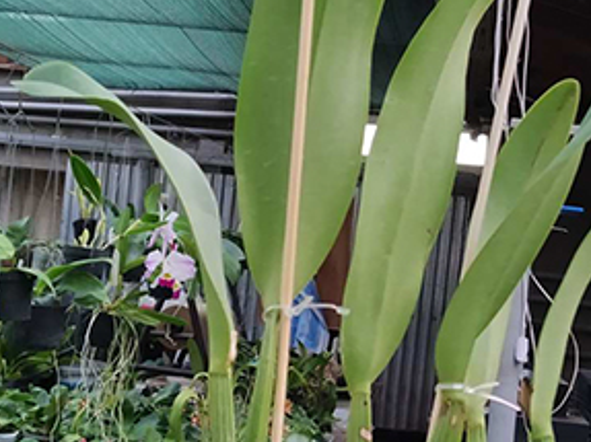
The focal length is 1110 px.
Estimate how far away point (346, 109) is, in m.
0.569
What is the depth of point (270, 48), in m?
0.550
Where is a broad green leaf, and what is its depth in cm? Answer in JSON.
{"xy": [416, 159], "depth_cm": 56.7}
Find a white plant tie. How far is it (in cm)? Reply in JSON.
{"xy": [480, 391], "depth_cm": 57.4}
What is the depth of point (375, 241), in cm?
56.7
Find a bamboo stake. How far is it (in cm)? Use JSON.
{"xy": [287, 276], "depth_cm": 53.4}
